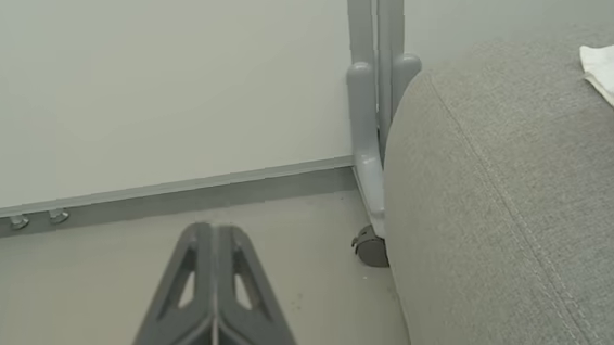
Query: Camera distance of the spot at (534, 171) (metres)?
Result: 0.372 m
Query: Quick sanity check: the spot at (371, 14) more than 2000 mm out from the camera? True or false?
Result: False
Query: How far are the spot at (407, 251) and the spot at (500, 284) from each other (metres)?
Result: 0.168 m
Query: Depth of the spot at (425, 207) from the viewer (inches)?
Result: 17.7 in
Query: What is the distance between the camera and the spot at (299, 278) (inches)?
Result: 30.9 in
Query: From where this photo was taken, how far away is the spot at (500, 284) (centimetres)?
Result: 33.5 cm
